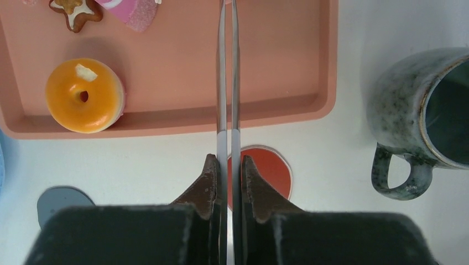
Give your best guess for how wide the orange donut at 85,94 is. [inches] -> Roughly 2.7 inches.
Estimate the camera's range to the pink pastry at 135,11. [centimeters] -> 20.3 centimeters, roughly.
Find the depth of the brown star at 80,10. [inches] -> The camera is 8.8 inches from the brown star at 80,10.
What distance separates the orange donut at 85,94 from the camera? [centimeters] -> It's about 22.1 centimeters away.
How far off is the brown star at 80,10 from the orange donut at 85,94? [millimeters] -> It's about 80 millimeters.
